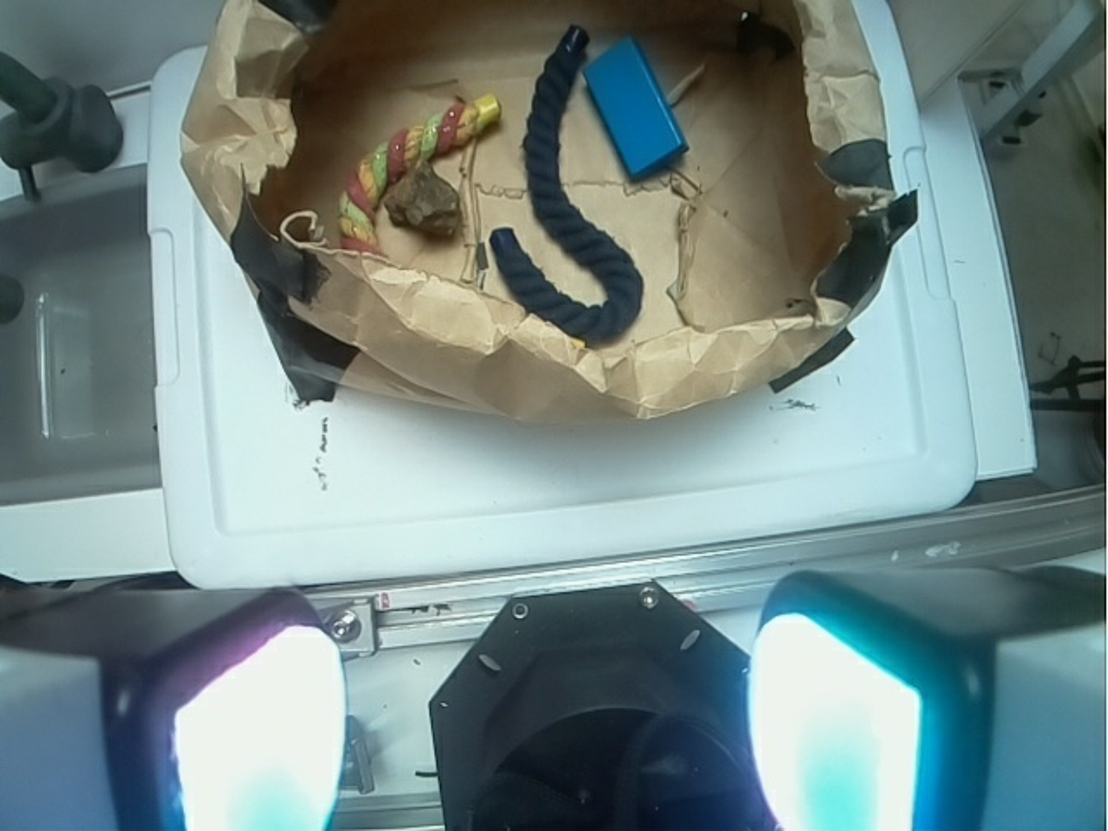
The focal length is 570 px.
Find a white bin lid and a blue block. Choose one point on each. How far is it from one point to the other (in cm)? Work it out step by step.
White bin lid: at (572, 483), depth ~ 29.0 cm
Blue block: at (634, 108), depth ~ 28.2 cm
Offset in the image plane ~ 19.2 cm
Depth offset = 29.0 - 28.2 = 0.8 cm
Distance = sqrt(offset in the image plane**2 + depth offset**2) = sqrt(19.2**2 + 0.8**2) = 19.2 cm
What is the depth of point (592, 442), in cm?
29.0
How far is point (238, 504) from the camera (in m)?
0.291
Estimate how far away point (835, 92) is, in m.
0.190
